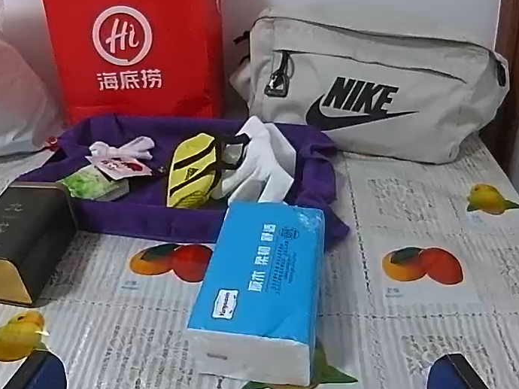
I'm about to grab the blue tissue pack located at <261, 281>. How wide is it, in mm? 90mm
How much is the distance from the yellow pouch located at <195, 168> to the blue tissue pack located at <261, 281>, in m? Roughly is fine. 0.21m
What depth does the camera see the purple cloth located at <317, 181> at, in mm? 502mm
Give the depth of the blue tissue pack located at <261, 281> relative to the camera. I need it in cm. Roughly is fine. 35cm
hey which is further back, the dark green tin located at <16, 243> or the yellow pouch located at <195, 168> the yellow pouch
